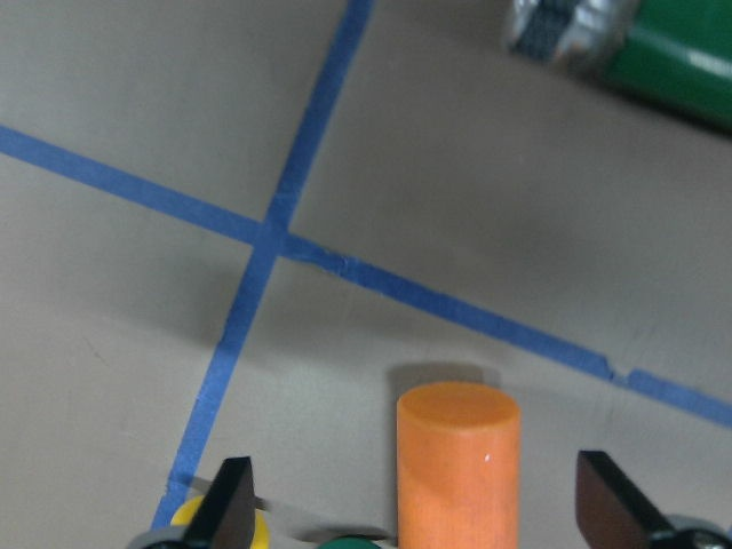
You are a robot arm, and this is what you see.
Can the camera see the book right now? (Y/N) N.
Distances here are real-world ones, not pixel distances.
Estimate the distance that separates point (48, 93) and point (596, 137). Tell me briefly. Point (48, 93) and point (596, 137) sit about 0.213 meters from each other.
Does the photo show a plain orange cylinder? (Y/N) Y.
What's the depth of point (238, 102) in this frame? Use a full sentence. From the viewpoint of this photo, point (238, 102) is 0.205 meters away.
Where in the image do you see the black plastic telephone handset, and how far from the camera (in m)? I don't see any black plastic telephone handset in this image.
